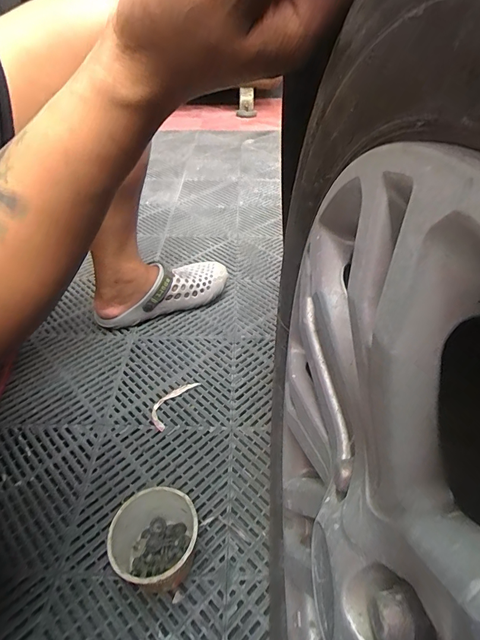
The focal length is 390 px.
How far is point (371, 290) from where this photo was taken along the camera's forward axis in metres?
0.142

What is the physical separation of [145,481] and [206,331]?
300 mm

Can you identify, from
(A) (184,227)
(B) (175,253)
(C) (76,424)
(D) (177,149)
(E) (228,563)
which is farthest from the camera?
(D) (177,149)

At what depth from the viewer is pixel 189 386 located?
647 millimetres

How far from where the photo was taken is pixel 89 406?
0.623m

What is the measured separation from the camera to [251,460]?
561mm

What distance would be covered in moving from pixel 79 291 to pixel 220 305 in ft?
1.028

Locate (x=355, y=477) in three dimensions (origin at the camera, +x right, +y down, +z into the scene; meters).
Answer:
(0.059, 0.080, 0.196)

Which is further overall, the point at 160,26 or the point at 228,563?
the point at 228,563

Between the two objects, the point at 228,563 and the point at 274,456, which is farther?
the point at 228,563

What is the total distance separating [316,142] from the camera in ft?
0.703

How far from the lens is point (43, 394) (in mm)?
642

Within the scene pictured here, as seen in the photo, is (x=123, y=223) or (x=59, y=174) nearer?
(x=59, y=174)

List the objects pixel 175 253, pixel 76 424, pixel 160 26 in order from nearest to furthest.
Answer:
pixel 160 26
pixel 76 424
pixel 175 253

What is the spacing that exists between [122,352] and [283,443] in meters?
0.410

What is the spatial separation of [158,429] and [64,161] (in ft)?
1.493

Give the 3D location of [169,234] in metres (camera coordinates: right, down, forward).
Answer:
(-0.190, -0.231, 1.037)

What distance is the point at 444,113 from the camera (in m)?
0.093

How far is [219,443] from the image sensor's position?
0.580 m

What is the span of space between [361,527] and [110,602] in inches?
16.03

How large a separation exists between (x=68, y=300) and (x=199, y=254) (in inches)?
12.70

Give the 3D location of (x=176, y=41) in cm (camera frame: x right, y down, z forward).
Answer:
(-2.8, -12.2, 16.9)

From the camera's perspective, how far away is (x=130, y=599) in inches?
17.65
